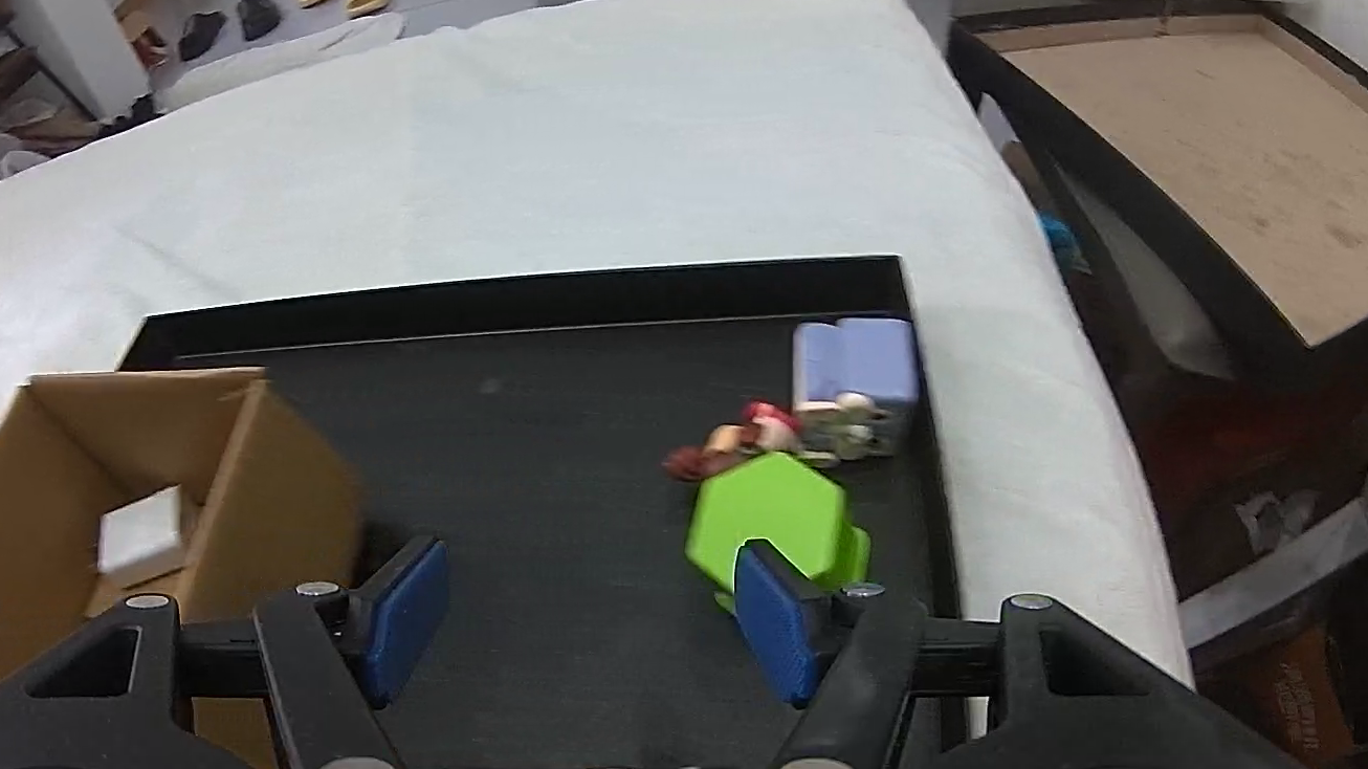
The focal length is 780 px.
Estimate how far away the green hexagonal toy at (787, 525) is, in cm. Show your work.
Physical size ~ 5.3 cm
Edges: (691, 563), (848, 502)
Size in pixels = sqrt((848 - 691)**2 + (563 - 502)**2) = 168 px
Distance from the camera = focal length * physical size / size in pixels = 780 * 5.3 / 168 = 24.6 cm
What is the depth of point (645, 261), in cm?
39.5
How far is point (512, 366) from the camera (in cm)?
36.8
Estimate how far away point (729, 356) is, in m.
0.344
